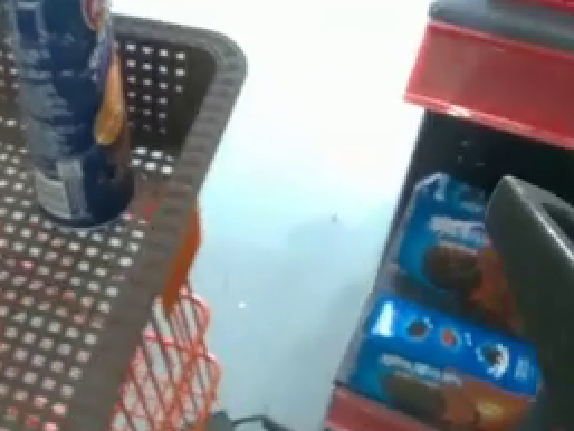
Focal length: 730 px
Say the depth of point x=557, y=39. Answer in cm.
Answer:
about 37.4 cm
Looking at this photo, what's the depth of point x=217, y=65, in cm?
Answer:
about 43.6 cm
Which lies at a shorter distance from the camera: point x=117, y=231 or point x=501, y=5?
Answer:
point x=501, y=5
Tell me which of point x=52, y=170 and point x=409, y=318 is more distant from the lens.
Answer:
point x=409, y=318
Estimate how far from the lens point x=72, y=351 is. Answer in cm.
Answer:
about 38.9 cm
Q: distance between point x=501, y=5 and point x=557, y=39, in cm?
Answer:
about 3.1 cm
